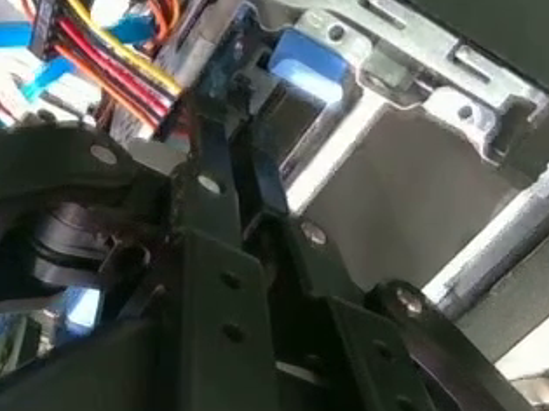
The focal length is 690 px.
### please estimate depth for the spot at (403,2)
13.6 centimetres

### I'm wondering how far the spot at (166,20) is from the spot at (54,28).
5.9 centimetres

### depth from camera for the spot at (281,80)
15.8 centimetres

### So how far away from us is the spot at (213,340) in this picture?
7.8 centimetres

### does the camera sit more than 20 centimetres from the spot at (230,289)
Answer yes or no.
no

### Distance between the spot at (403,2) and the spot at (534,0) please
2.3 centimetres

### Report the point-to-point distance between the spot at (213,340) and the spot at (230,289).
1.2 centimetres

### Please determine whether the spot at (166,20) is closer to the camera than the spot at (534,0). Answer yes or no.
no

